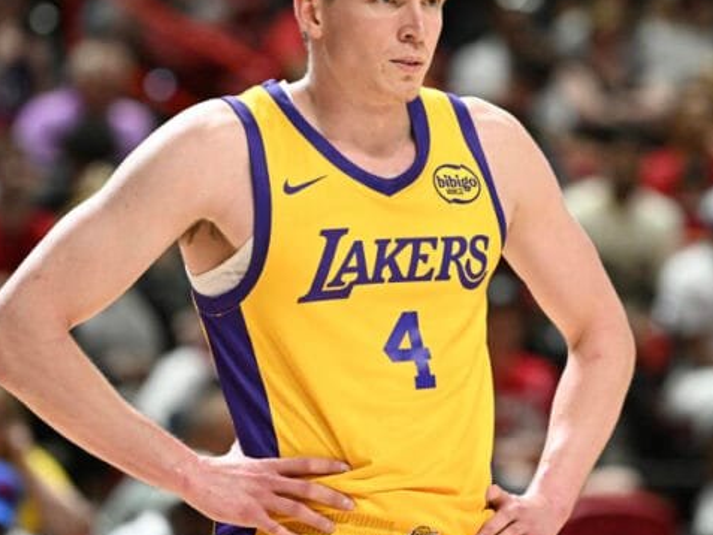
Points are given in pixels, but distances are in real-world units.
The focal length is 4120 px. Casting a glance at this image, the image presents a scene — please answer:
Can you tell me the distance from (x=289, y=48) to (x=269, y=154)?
17754 millimetres

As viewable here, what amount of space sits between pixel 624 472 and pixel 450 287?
11.2m

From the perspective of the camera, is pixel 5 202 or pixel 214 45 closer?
pixel 5 202

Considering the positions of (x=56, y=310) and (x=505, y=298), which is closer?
(x=56, y=310)

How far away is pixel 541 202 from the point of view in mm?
7903

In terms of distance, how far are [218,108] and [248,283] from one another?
0.35 m

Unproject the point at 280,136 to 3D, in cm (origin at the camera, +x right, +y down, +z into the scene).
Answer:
(-14, -24, 742)

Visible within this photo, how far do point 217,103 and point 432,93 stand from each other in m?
0.67

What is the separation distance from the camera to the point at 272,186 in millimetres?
7274

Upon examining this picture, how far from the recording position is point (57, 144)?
21838 mm

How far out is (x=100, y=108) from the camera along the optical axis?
21835 millimetres

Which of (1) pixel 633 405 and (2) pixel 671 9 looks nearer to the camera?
(1) pixel 633 405

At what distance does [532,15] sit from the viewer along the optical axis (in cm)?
2783

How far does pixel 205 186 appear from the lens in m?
7.19

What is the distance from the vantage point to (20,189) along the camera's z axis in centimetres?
1979

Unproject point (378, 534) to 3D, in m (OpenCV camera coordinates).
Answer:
(0.04, 0.47, 7.21)

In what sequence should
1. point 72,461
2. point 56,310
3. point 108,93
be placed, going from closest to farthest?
point 56,310 → point 72,461 → point 108,93

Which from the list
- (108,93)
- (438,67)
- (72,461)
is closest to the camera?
(72,461)

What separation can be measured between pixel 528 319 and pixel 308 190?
13.6m

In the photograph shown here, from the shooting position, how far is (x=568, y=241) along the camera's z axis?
7997 mm

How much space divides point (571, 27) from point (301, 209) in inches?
802

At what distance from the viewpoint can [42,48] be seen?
24.2m

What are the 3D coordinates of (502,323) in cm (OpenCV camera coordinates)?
(67, 26, 1890)
